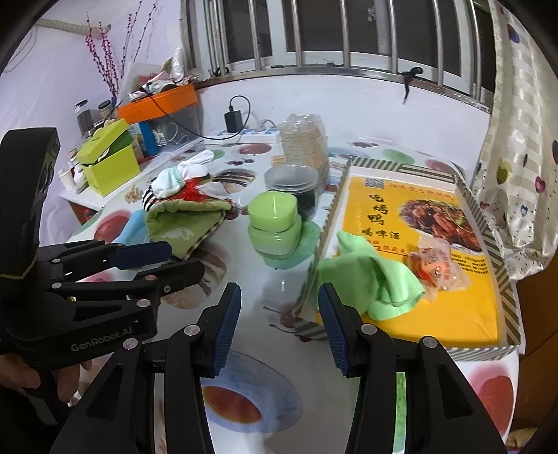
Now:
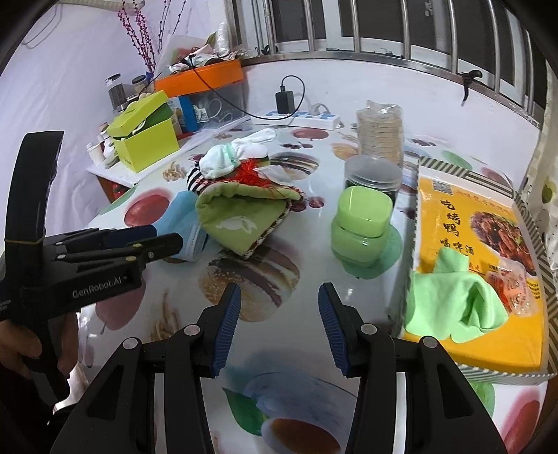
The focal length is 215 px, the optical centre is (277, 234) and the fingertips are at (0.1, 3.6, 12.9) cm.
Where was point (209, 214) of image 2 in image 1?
[155, 227]
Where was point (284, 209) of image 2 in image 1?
[218, 218]
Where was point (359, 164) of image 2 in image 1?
[279, 172]
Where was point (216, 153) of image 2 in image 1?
[164, 175]
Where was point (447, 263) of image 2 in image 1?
[345, 245]
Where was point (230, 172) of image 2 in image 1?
[177, 191]
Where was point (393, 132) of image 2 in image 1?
[310, 139]
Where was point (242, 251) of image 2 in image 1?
[182, 255]
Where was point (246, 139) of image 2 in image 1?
[188, 161]
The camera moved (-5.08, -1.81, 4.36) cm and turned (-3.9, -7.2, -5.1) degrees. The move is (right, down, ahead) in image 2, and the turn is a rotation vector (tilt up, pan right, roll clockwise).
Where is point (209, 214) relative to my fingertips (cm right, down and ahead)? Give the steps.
Same point in image 1: (155, 227)
Lens distortion: too large to triangulate
Depth ≈ 21.6 cm
Right of the camera ≈ -7.1 cm
Down from the camera ≈ -2.1 cm
Offset = (right, down, depth) − fingertips = (-7.1, -2.1, 21.6) − (0.1, 3.6, 12.9) = (-7.2, -5.7, 8.7) cm
Between the fingers? no
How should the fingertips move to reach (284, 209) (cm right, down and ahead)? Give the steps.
Same point in image 1: (218, 218)
Lens distortion: small
With the camera's turn undone = (218, 218) rotated by (3.9, 7.2, 5.1) degrees = (248, 200)
Disparity in x = 248 − 284 = -36 px
Pixels from centre = 248 − 277 = -29 px
Depth = (focal length × move right − pixels from centre × move ahead) ÷ disparity = (215 × (-5.08) − (-29) × 4.36) ÷ (-36) = (-1092.2 − (-126.44)) ÷ (-36) = -965.76 ÷ (-36) = 26.8 cm
Right of the camera = (x − centre x) × depth ÷ focal length = (284 − 277) × 26.8 ÷ 215 = 0.9 cm
Down from the camera = (y − centre y) × depth ÷ focal length = (209 − 234) × 26.8 ÷ 215 = -3.1 cm
Offset = (right, down, depth) − fingertips = (0.9, -3.1, 26.8) − (0.1, 3.6, 12.9) = (0.8, -6.7, 13.9) cm
Between the fingers? no
